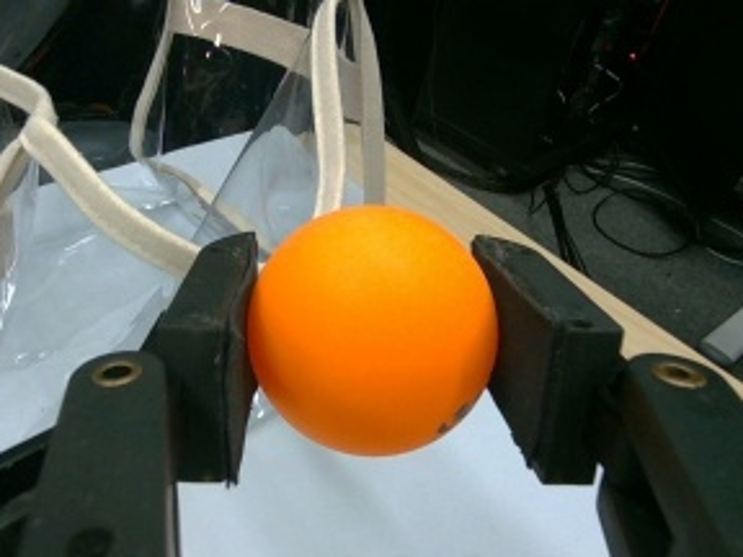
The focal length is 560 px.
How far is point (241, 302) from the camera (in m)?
0.09
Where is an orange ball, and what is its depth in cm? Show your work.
Pixel: (370, 310)
Edge pixels: (372, 207), (372, 455)
Apparent size = 455 - 207 = 248 px
Actual size: about 3.9 cm
Distance = focal length * actual size / apparent size = 560 * 3.9 / 248 = 8.8 cm
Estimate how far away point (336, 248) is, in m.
0.09
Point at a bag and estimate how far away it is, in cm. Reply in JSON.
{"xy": [70, 107], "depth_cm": 34.4}
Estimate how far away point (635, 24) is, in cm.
158.1
